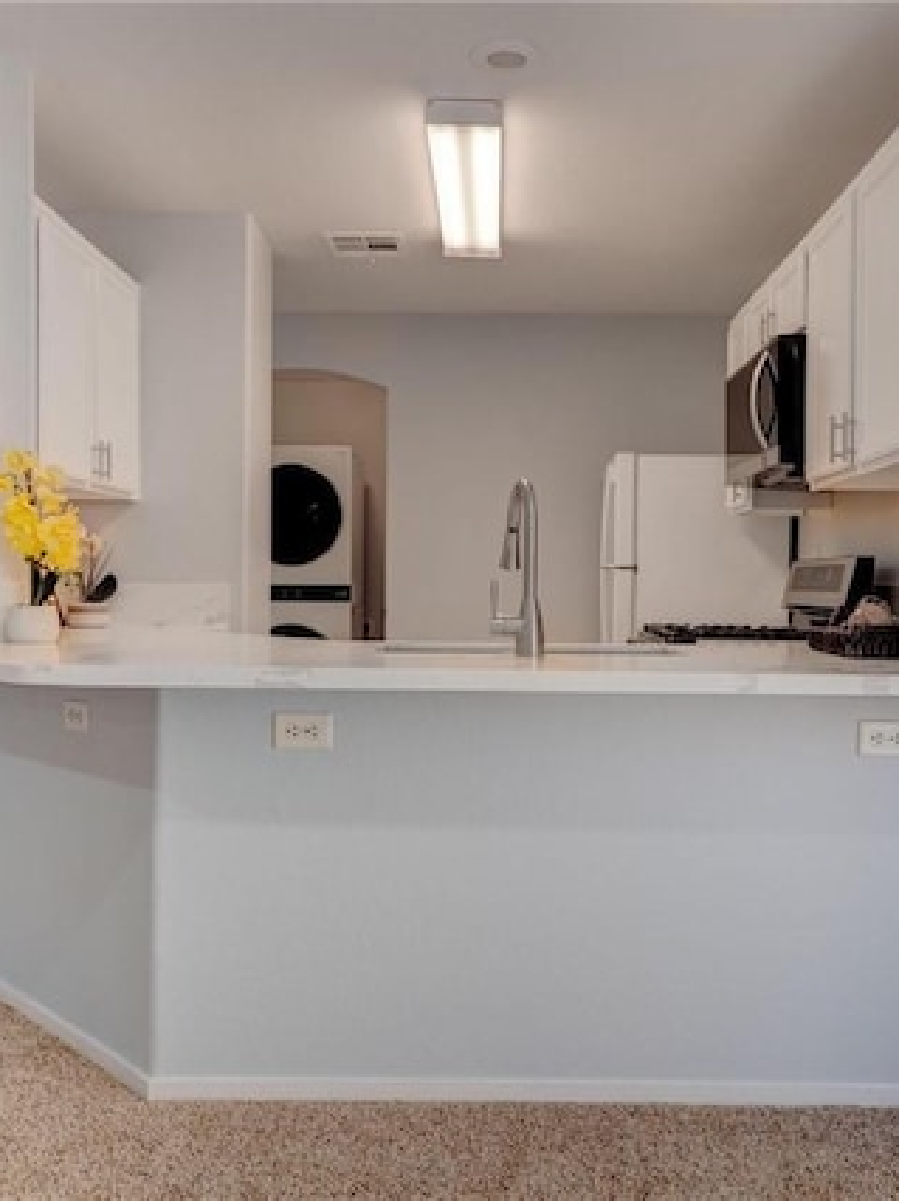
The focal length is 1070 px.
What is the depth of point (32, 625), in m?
2.797
